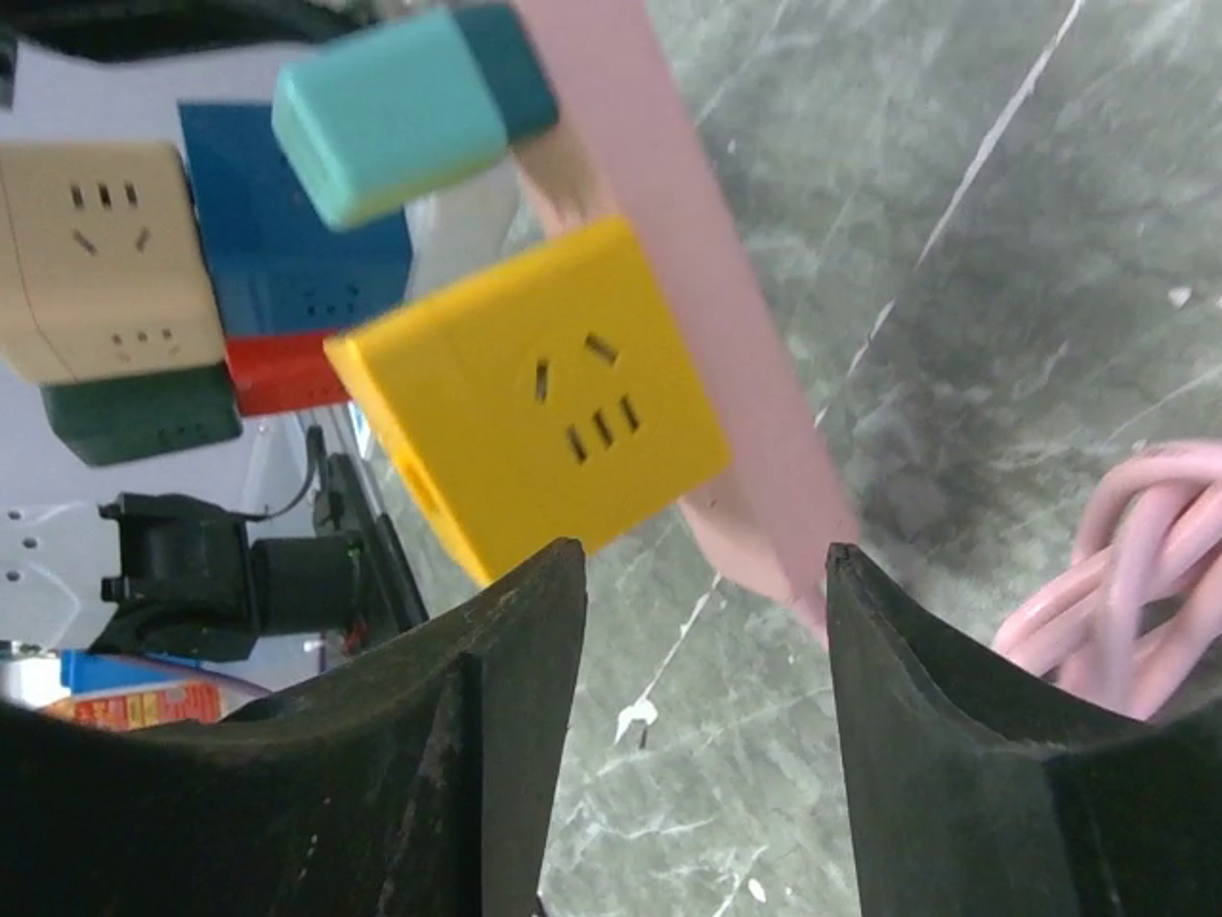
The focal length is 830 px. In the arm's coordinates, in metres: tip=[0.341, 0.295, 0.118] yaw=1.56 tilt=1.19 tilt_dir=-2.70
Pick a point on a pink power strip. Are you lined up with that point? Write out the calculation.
Pink power strip: at (621, 163)
Where the gripper would land, going straight down: (1007, 555)
Error right in the image ≈ -0.020 m
Error up in the image ≈ 0.080 m
Image right, in the arm's axes = (cos(yaw), sin(yaw)) = (cos(1.56), sin(1.56)) = (0.011, 1.000)
Image up, in the arm's axes = (-sin(yaw), cos(yaw)) = (-1.000, 0.011)
Move = error right × image right + error up × image up = -0.020 × (0.011, 1.000) + 0.080 × (-1.000, 0.011) = (-0.080, -0.019) m
Target = tip + move = (0.341, 0.295) + (-0.080, -0.019) = (0.261, 0.276) m
Length of the move = √((-0.080)² + (-0.019)²) = 0.082 m
Lined up (within 0.02 m)? 0.082 ≥ 0.02, so no
